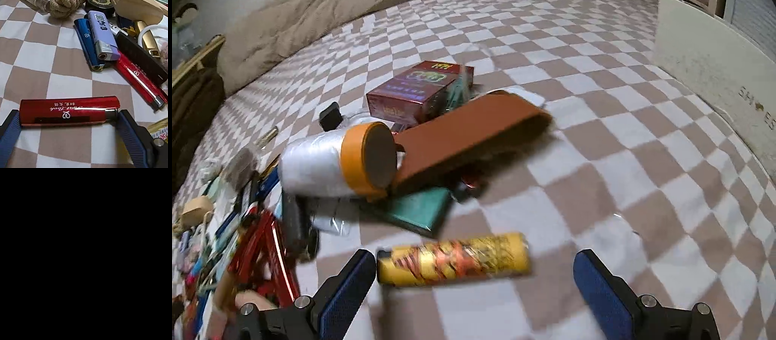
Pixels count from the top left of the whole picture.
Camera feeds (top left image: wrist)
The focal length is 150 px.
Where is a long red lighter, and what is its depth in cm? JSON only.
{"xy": [70, 111], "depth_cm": 10.6}
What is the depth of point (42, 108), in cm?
10.7
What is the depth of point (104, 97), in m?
0.12
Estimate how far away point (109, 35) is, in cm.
15.0
